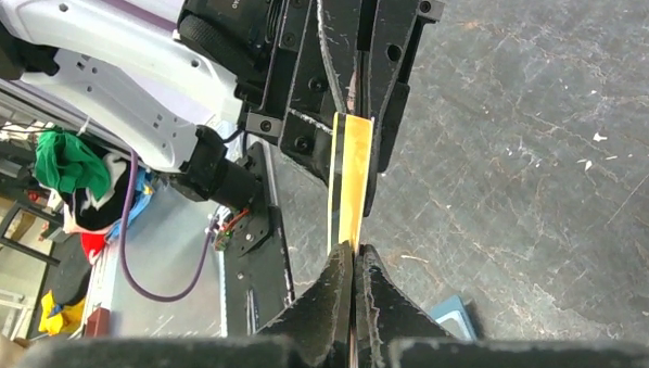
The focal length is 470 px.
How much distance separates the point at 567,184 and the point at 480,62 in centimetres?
18.7

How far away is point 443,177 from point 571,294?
17.4cm

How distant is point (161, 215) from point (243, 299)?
39.9 cm

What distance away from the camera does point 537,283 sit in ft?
1.129

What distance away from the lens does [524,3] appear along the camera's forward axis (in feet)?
1.594

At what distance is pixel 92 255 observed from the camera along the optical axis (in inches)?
43.06

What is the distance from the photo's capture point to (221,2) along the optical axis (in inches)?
11.50

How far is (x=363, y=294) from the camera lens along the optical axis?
99 mm

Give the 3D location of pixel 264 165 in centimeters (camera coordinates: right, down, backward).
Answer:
(-8.8, -2.7, -71.0)

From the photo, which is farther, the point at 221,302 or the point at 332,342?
the point at 221,302

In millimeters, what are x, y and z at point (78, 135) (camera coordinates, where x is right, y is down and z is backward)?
(-465, -92, -931)

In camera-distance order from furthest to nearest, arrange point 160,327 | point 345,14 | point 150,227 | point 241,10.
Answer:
point 150,227
point 160,327
point 241,10
point 345,14

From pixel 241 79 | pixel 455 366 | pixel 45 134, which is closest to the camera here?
pixel 455 366

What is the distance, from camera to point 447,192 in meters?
0.449

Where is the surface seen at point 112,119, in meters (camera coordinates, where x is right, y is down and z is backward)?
(-0.221, -0.067, -0.512)

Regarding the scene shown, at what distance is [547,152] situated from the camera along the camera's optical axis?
38.8 centimetres

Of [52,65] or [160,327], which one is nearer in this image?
[52,65]

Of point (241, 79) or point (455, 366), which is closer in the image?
point (455, 366)

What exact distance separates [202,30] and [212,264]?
0.474m

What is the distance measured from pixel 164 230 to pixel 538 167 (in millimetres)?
702

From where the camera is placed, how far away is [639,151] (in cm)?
33.2

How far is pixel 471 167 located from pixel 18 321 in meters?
4.962

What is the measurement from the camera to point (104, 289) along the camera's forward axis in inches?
38.14
